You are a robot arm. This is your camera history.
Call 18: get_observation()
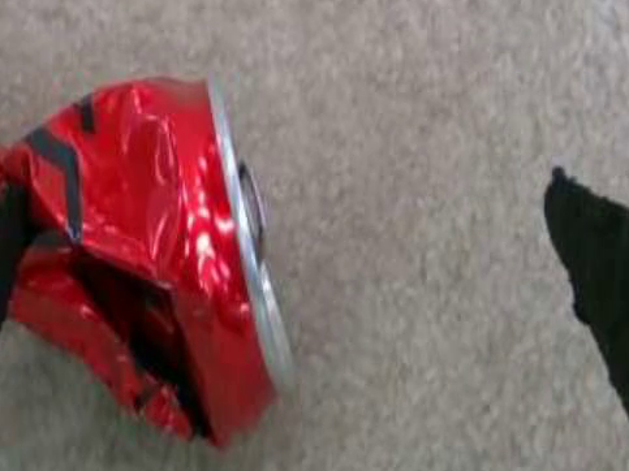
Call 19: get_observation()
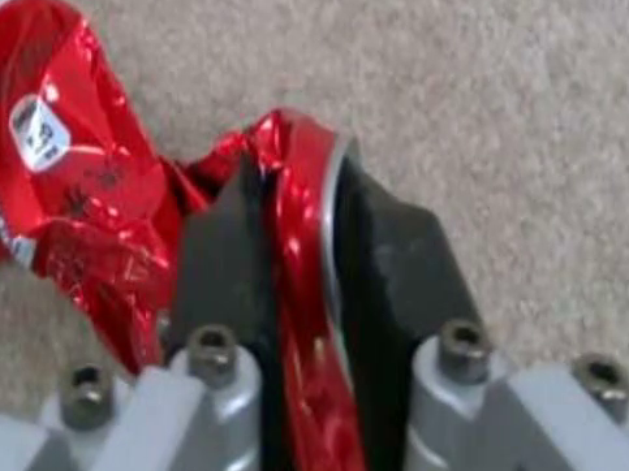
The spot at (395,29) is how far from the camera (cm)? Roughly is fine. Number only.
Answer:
18
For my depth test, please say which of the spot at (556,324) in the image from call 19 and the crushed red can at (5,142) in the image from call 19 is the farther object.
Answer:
spot at (556,324) in the image from call 19
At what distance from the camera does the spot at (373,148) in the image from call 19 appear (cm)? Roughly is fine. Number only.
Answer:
17
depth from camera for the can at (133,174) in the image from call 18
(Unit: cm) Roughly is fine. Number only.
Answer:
11
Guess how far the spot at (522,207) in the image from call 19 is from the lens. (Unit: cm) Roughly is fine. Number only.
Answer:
16
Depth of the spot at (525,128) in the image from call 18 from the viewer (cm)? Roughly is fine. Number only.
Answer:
17
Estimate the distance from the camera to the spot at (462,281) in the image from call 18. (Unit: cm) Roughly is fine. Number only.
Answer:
16
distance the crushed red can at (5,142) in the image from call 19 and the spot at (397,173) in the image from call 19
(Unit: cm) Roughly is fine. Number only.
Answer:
9
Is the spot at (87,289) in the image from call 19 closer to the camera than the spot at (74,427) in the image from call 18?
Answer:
yep
